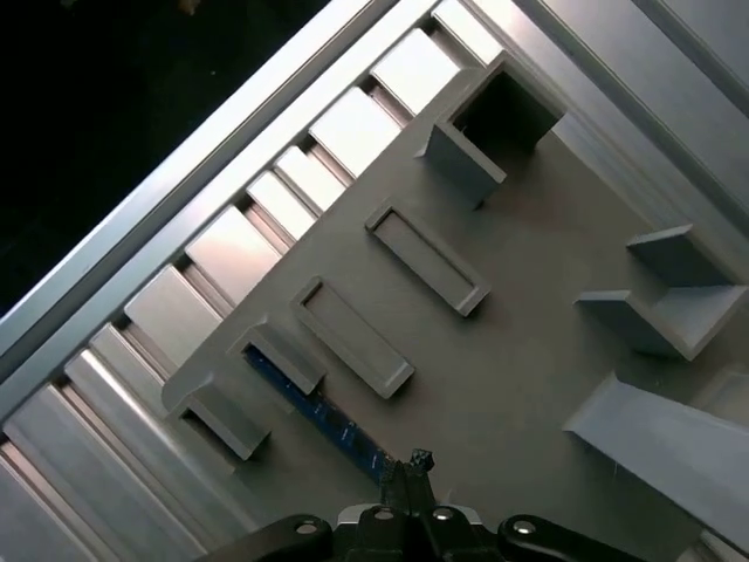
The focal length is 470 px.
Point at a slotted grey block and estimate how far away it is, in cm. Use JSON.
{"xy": [406, 237], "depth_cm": 19.6}
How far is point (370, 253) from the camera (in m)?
0.205
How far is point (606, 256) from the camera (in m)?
0.203
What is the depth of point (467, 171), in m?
0.180
